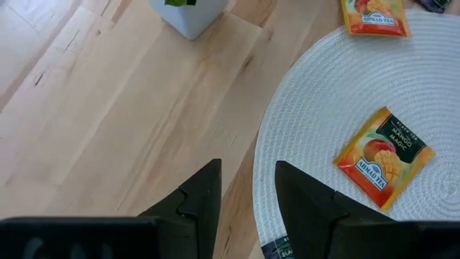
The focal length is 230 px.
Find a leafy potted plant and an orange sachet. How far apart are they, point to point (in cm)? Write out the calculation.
Leafy potted plant: pixel (189, 14), depth ~ 18.9 cm
Orange sachet: pixel (374, 17), depth ~ 23.8 cm
Difference across the image ~ 18.4 cm
Depth difference = 23.8 - 18.9 = 4.9 cm
Distance = sqrt(difference across the image**2 + depth difference**2) = sqrt(18.4**2 + 4.9**2) = 19.0 cm
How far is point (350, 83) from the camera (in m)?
0.232
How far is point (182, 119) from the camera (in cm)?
22.3
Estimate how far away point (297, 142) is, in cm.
22.0
